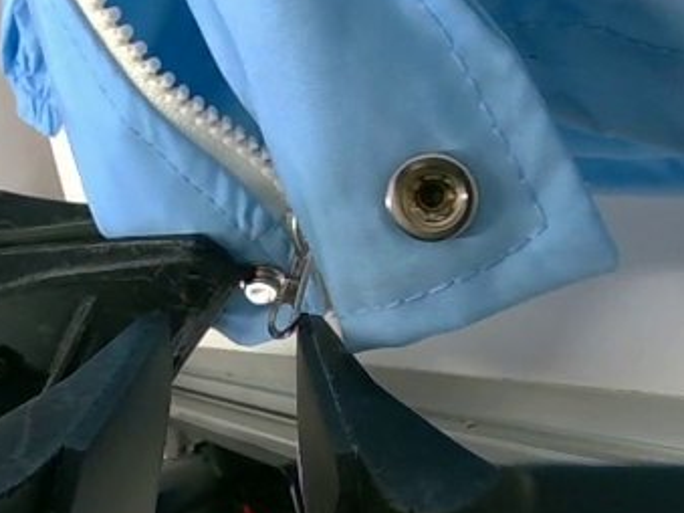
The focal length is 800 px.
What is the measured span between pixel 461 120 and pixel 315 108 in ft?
0.064

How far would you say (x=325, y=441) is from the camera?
0.333ft

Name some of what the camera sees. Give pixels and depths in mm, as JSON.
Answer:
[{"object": "metal snap button", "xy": [432, 192], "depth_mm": 107}]

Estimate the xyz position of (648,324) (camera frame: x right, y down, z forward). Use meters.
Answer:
(0.079, 0.017, 0.215)

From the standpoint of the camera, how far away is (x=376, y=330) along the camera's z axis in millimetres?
117

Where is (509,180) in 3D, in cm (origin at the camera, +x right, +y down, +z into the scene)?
(2.1, -1.0, 10.4)

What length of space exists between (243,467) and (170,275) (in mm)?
330

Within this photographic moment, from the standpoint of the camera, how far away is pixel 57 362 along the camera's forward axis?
184 mm

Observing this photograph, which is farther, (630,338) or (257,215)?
(630,338)

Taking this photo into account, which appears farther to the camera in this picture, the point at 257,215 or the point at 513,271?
the point at 257,215

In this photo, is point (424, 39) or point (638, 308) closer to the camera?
point (424, 39)

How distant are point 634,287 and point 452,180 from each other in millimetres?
128

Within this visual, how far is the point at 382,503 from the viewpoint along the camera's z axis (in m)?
0.066

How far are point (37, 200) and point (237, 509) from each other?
314 mm

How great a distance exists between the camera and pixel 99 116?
0.137m

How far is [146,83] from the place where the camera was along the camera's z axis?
128 mm

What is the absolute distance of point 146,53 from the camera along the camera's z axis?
0.422 feet

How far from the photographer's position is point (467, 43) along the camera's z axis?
100 mm
